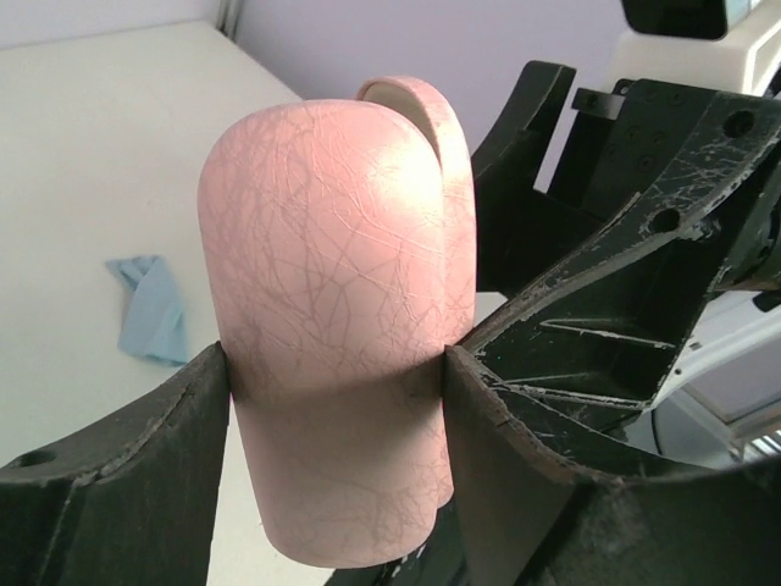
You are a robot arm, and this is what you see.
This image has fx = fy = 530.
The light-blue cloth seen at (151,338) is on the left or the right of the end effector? Left.
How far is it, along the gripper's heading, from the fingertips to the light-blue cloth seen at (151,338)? Roughly 193 mm.
